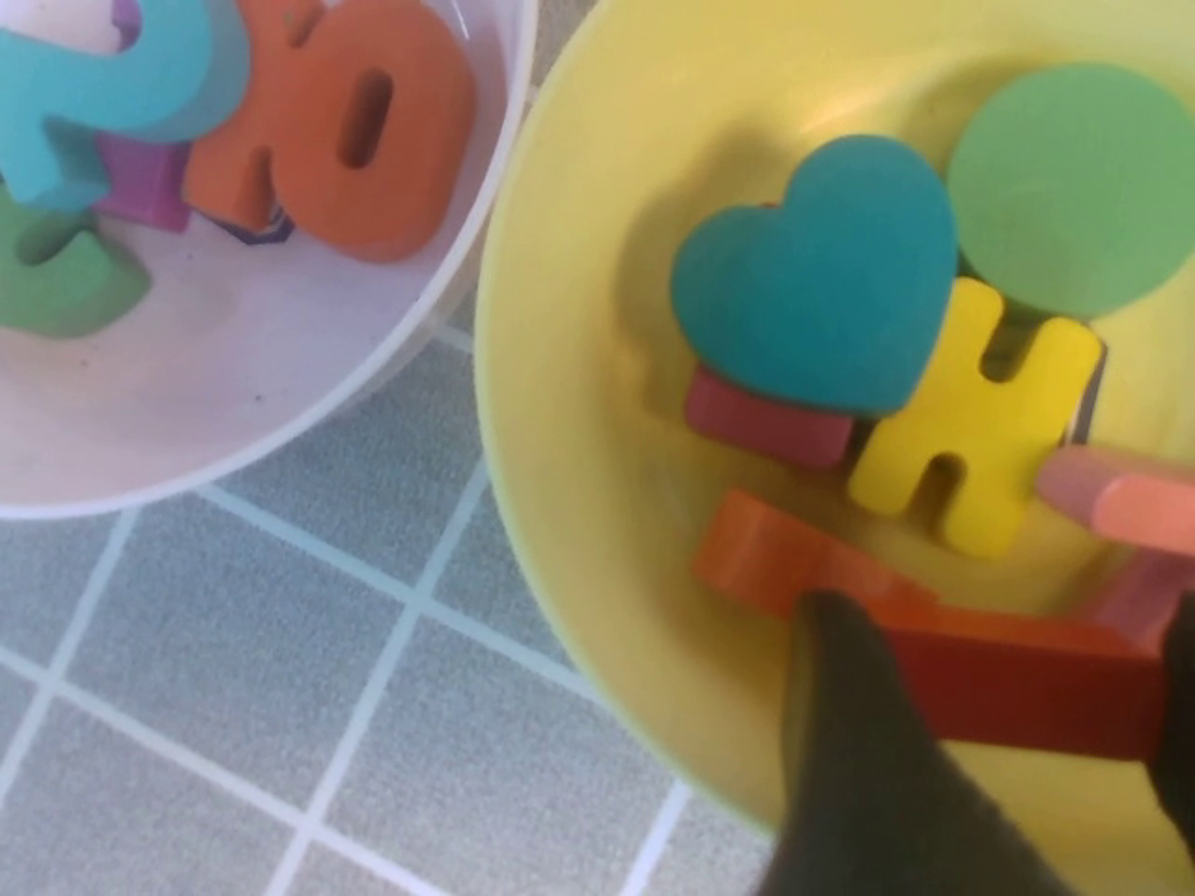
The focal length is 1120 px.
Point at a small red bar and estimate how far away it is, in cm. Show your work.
Location: (1046, 687)
Opposite edges: (697, 561), (1158, 730)
Apparent size = √((1158 − 697)² + (730 − 561)²) = 491 px
Actual size ≈ 5.4 cm
Depth = focal length × actual size / apparent size = 1120 × 5.4 / 491 = 12.3 cm
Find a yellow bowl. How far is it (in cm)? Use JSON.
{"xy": [561, 467], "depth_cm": 14.2}
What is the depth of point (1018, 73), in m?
0.16
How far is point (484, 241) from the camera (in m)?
0.14
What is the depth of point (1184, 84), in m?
0.15
